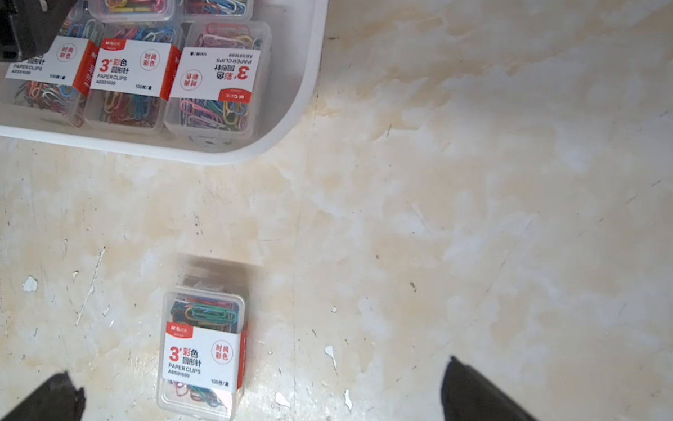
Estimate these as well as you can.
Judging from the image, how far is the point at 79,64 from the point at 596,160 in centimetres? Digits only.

31

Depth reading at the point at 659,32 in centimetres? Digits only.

23

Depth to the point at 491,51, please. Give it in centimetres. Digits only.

23

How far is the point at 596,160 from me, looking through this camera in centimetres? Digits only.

23

